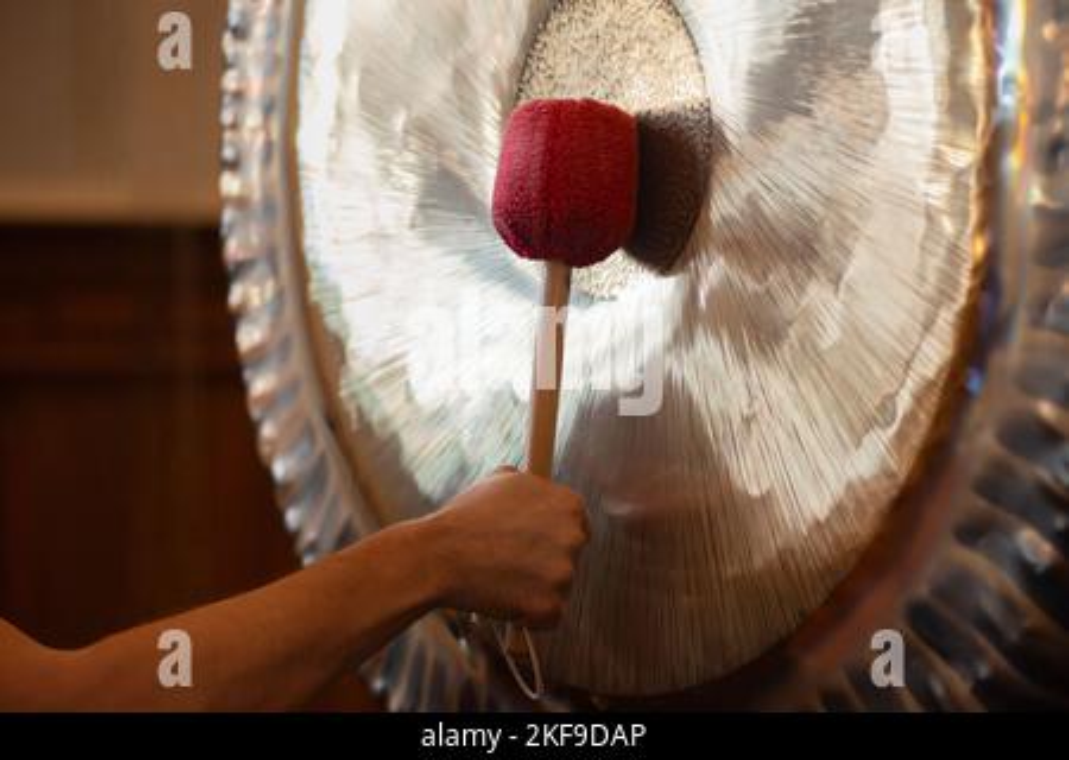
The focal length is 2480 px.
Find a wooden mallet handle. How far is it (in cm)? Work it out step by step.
Pixel: (547, 369)
Endpoints: (538, 476), (559, 262)
Apparent span = √((559 − 538)² + (476 − 262)²) = 215 px
Actual span ≈ 13.5 cm
Distance = focal length × actual span ÷ apparent span = 2480 × 13.5 ÷ 215 = 155.7 cm
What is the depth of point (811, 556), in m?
1.408
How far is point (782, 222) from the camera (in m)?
1.408
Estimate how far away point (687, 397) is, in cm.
149.4
